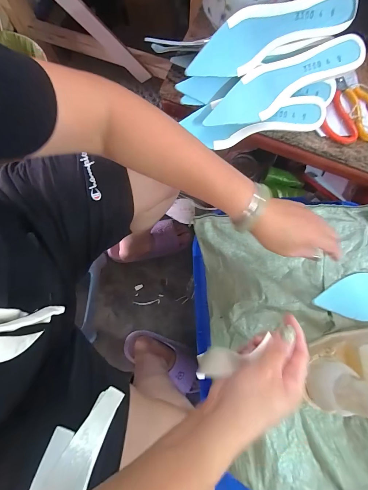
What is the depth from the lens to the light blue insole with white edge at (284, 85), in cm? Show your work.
Edge pixels: (203, 122), (366, 51)
Actual size across the line of sight ≈ 28.5 cm
Size in the image = √((366 - 203)² + (122 - 51)²) = 178 px
Focal length ≈ 250 px
Depth = focal length · actual size / size in the image = 250 · 28.5 / 178 = 40.0 cm
